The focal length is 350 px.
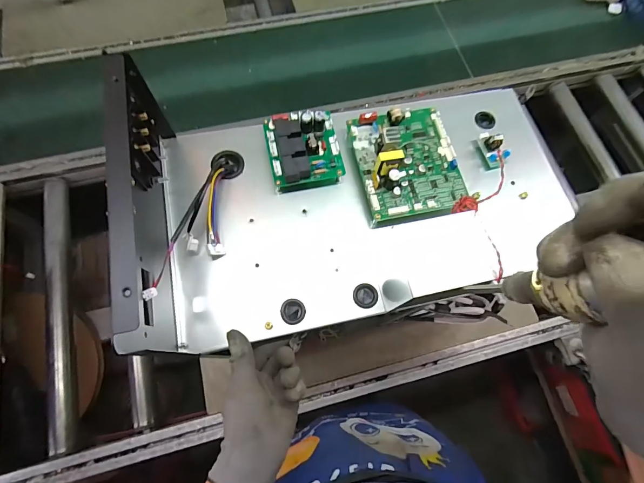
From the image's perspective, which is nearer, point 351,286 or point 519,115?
point 351,286

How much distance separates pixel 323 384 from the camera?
69.1 centimetres

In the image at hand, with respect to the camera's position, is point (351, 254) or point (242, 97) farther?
point (242, 97)

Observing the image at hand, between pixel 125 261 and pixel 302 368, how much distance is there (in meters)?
0.489

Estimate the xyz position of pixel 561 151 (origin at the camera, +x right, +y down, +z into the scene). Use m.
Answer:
(0.707, -0.267, 1.042)

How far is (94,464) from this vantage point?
63.2 cm

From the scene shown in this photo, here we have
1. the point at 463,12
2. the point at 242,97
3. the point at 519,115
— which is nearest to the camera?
the point at 519,115

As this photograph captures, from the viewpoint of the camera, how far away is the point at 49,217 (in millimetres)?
837

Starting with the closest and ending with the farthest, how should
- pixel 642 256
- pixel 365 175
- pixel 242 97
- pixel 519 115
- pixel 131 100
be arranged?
pixel 642 256 → pixel 131 100 → pixel 365 175 → pixel 519 115 → pixel 242 97

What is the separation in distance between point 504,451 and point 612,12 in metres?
1.541

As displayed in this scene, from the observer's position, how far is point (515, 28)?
110.1 cm

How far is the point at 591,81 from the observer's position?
3.318 feet

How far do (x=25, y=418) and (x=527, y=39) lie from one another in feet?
5.604

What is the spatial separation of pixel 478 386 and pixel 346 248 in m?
1.334

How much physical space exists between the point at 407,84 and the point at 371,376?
0.829 metres

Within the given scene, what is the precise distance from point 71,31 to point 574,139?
4.993 feet

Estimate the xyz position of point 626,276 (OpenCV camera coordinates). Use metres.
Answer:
(0.116, 0.013, 0.134)

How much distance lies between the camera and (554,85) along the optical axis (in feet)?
3.293

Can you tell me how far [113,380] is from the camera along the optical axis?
3.190 feet

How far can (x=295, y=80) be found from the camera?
100.5 cm

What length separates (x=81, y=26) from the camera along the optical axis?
3.550 feet

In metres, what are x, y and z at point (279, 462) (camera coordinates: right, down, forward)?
(-0.043, 0.223, 0.355)
